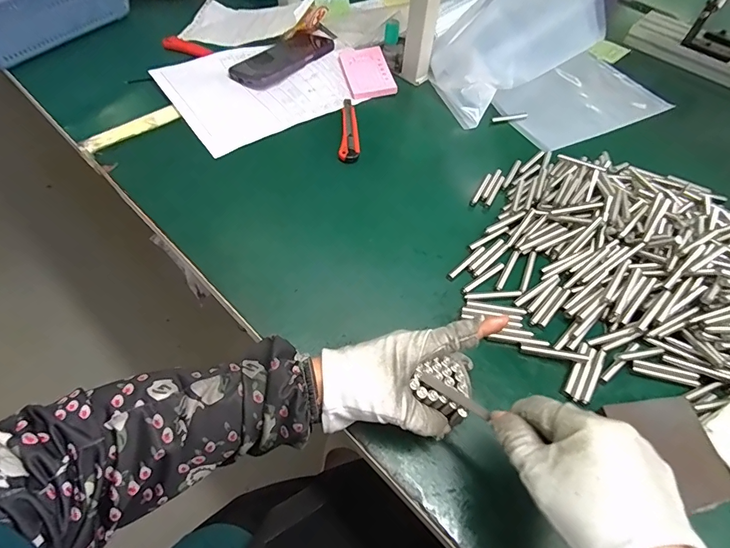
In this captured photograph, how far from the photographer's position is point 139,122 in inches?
21.70

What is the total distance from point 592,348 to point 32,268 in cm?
209.1

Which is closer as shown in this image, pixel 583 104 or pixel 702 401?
pixel 702 401

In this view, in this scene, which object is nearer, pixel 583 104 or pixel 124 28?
pixel 583 104

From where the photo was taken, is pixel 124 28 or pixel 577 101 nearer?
pixel 577 101

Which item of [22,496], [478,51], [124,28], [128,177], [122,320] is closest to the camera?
[22,496]

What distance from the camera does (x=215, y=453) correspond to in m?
0.286

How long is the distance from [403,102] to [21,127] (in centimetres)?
151.4

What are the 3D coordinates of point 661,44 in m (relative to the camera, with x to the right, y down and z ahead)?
(0.540, -0.419, 0.750)

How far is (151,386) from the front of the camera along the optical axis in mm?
277

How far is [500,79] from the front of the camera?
0.599m

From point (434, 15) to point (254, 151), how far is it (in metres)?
0.320

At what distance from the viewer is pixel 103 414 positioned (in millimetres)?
260

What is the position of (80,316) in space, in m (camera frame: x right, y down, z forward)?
(-1.293, 0.194, 1.869)

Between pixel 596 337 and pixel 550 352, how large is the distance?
0.052m

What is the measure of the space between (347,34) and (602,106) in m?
0.442

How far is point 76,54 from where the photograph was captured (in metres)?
0.711

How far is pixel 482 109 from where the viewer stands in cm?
59.6

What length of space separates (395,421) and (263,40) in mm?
662

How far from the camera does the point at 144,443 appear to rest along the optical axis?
0.259 m

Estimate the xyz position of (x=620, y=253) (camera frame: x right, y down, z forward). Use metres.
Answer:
(0.266, -0.021, 0.428)

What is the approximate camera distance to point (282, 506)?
421 mm

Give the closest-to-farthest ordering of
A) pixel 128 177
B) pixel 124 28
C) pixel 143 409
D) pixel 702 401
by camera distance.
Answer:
1. pixel 143 409
2. pixel 702 401
3. pixel 128 177
4. pixel 124 28
